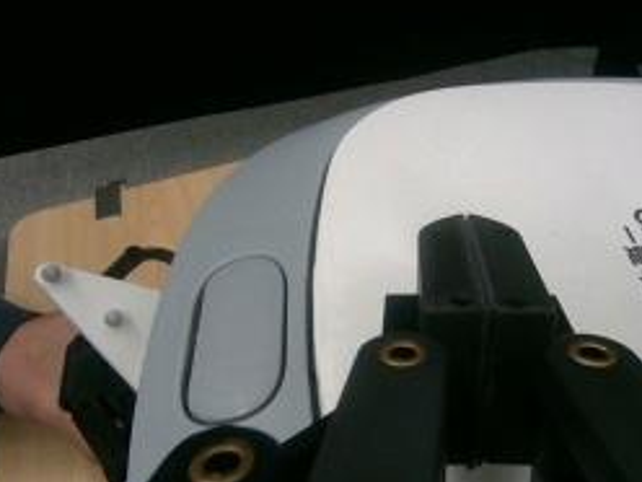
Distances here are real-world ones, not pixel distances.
How far do you reckon the spot at (317, 213) is from the spot at (151, 237)? Use a full sentence.
Answer: Going straight from the spot at (317, 213) to the spot at (151, 237) covers 16 inches.
If I'm looking through this camera, how far away is the spot at (291, 193)? Tell me briefly.
Answer: The spot at (291, 193) sits 6 inches from the camera.
If I'm looking through this camera, how far away is the spot at (151, 237)? Use a full sentence.
Answer: The distance between the lens and the spot at (151, 237) is 21 inches.
Looking at this photo, what's the depth of the spot at (252, 250)? Use a full sentence.
Answer: The estimated depth of the spot at (252, 250) from the camera is 6 inches.
How far off is the spot at (280, 395) from whoever took this picture? Use a full sentence.
Answer: The spot at (280, 395) appears at a camera distance of 4 inches.
Depth of the spot at (317, 213) from the viewer? Tell me briefly.
Answer: The camera depth at the spot at (317, 213) is 6 inches.
From the camera's viewpoint, is the spot at (547, 449) closer in than the spot at (94, 387)? Return a boolean.
Answer: true
